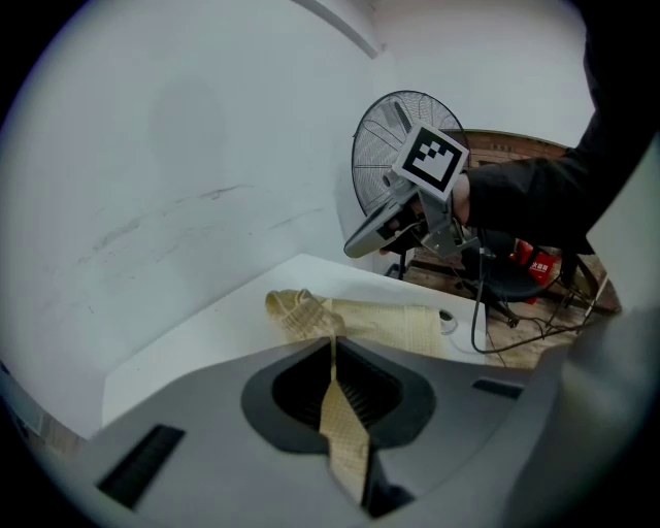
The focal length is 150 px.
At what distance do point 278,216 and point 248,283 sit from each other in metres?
0.25

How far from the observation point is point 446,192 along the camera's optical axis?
0.13m

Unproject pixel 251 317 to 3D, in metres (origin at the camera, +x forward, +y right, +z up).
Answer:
(0.344, -0.192, -0.129)

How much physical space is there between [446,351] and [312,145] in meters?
0.78

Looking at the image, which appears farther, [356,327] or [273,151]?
[273,151]

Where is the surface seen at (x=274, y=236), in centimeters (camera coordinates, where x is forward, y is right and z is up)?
(52.9, -19.6, 9.8)

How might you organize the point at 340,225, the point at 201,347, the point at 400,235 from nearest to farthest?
the point at 400,235 → the point at 201,347 → the point at 340,225

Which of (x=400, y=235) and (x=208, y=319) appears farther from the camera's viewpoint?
(x=208, y=319)

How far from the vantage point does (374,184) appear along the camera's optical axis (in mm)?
630

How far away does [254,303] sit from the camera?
385 millimetres

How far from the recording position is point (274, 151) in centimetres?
44.8

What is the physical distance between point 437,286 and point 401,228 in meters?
1.67

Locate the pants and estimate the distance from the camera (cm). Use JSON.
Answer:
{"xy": [361, 314], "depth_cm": 30.3}

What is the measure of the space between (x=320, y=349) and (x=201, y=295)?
0.46 metres

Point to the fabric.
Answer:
(339, 422)

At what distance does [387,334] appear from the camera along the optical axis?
0.810 feet

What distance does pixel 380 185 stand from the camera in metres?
0.64

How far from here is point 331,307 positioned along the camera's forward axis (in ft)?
1.07

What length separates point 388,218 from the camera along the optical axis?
0.17 metres
